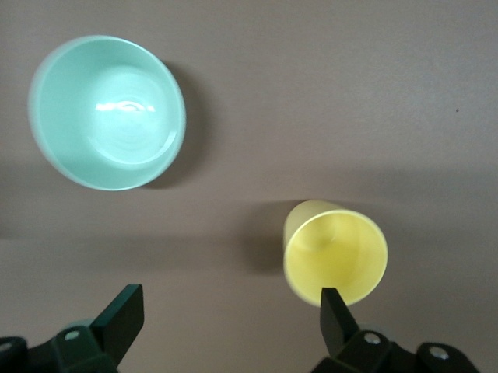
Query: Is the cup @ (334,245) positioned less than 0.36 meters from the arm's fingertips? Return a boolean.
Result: True
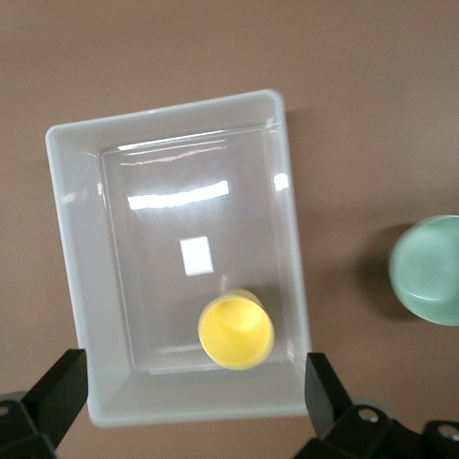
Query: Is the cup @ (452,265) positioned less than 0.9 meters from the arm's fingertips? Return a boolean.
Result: True
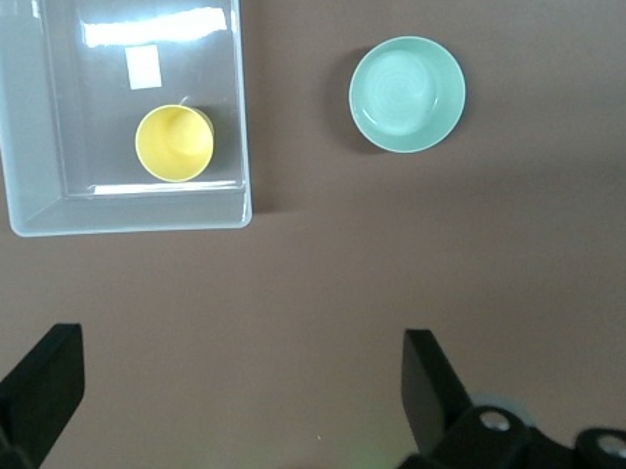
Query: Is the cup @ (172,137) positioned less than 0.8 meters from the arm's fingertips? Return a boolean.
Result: True
